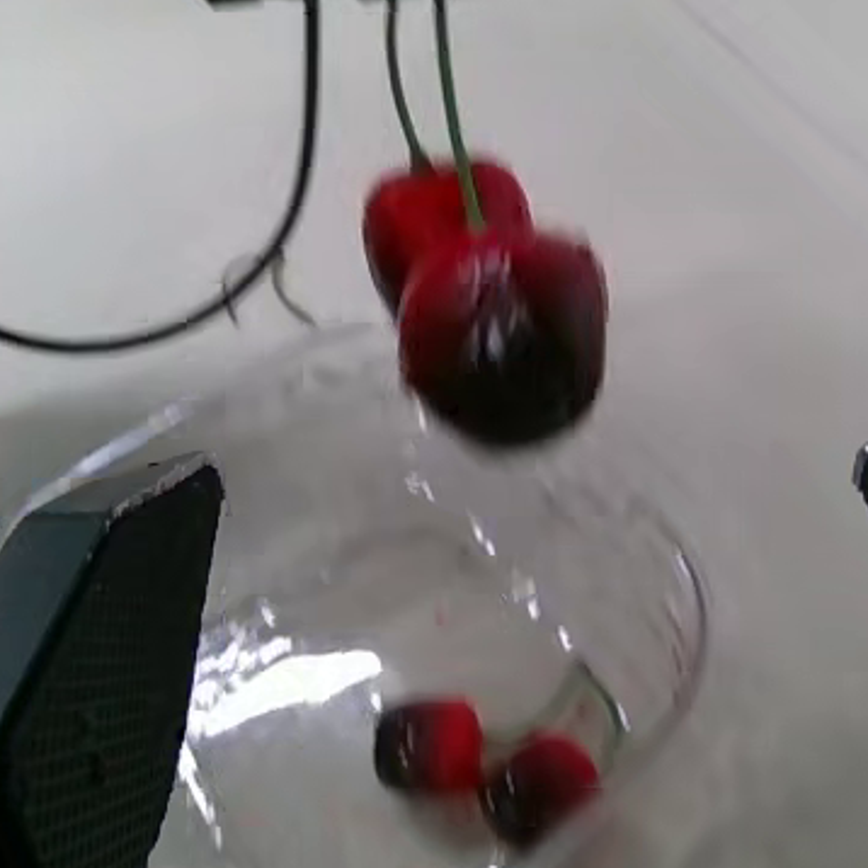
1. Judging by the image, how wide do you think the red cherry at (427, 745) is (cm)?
About 2.9 centimetres.
